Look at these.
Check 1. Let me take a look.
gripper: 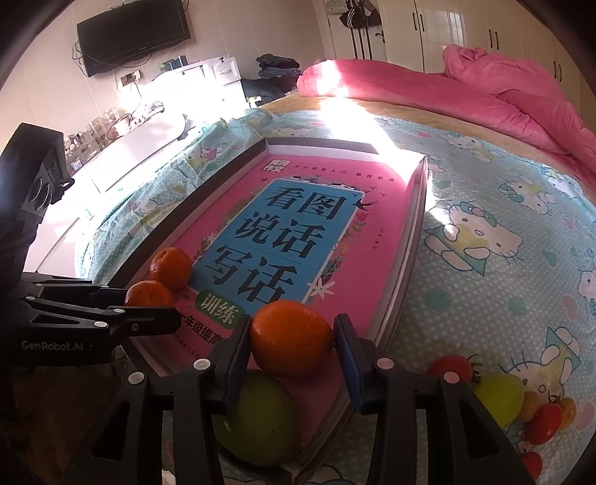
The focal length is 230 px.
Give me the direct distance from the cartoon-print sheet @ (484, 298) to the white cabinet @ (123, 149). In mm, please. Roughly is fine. 1304 millimeters
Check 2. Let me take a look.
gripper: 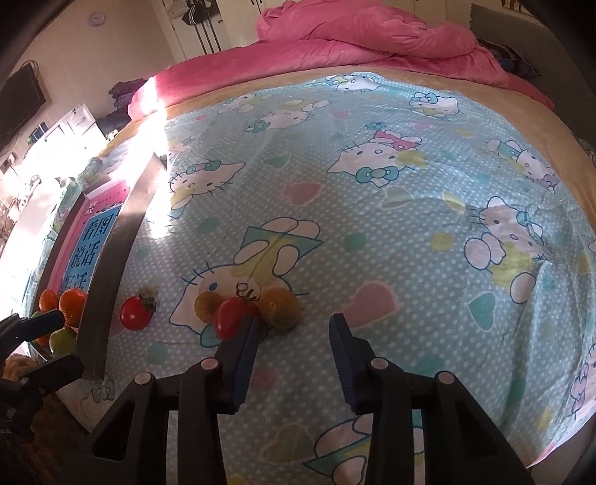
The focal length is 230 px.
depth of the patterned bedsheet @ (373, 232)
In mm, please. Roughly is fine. 162 millimeters
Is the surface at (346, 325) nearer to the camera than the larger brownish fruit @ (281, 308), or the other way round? the surface at (346, 325)
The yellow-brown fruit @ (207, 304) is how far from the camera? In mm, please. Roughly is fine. 151 millimeters
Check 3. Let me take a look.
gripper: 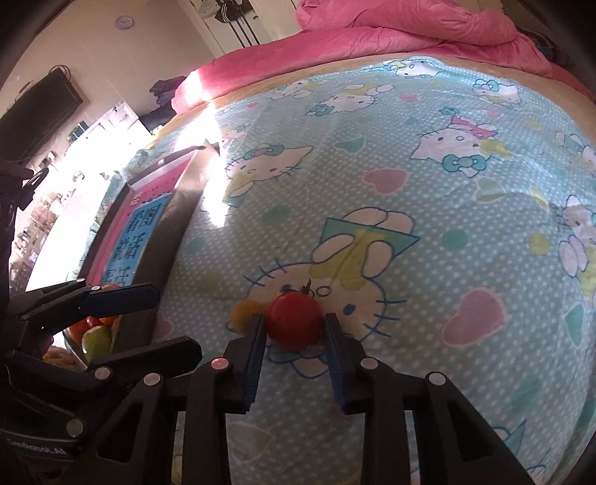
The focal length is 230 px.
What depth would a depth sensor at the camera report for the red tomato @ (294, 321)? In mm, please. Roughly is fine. 113 millimeters
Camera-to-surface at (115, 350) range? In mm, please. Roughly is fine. 131 millimeters
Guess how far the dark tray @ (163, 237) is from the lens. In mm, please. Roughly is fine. 193 millimeters
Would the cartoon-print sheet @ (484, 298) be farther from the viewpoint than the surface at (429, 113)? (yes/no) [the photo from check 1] no
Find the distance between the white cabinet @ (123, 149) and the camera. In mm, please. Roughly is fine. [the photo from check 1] 776 millimeters
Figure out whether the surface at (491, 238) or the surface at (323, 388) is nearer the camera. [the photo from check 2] the surface at (323, 388)
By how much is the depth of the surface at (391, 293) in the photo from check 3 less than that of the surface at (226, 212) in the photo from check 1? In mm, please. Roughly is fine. 123 millimeters
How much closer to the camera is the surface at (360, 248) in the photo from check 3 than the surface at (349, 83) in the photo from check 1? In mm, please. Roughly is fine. 411 millimeters
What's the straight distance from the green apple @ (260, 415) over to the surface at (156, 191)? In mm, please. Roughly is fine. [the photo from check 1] 384 millimeters
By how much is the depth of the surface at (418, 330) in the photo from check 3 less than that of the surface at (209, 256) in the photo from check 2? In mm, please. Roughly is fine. 83 millimeters
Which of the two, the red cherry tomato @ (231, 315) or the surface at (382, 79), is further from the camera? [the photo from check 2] the surface at (382, 79)
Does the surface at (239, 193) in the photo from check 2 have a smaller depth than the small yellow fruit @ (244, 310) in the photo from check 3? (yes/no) no
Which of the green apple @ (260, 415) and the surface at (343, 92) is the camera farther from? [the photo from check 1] the surface at (343, 92)
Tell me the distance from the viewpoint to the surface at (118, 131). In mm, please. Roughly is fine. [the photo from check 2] 1056 millimeters
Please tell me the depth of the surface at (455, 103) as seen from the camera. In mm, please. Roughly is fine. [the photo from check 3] 178 millimeters
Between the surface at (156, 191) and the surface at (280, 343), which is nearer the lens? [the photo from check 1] the surface at (280, 343)
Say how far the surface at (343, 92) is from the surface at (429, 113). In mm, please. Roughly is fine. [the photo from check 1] 296 millimeters
